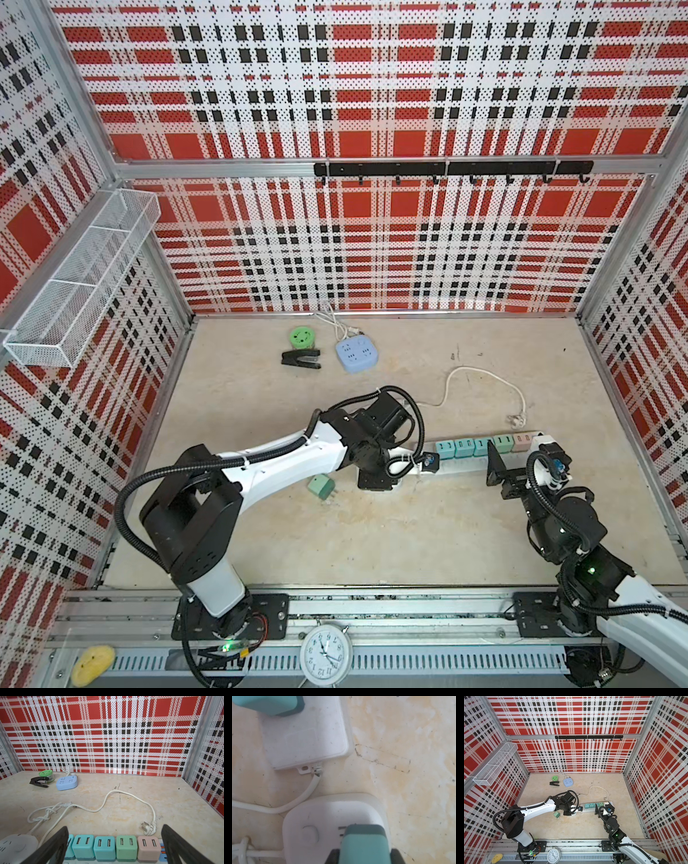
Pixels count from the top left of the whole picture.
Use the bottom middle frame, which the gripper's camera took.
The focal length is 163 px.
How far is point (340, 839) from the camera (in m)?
0.141
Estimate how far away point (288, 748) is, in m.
0.142
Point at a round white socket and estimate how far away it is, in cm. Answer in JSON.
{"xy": [310, 818], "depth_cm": 14.5}
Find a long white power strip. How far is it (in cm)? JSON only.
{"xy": [315, 733], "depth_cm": 13.7}
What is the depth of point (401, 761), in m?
0.156
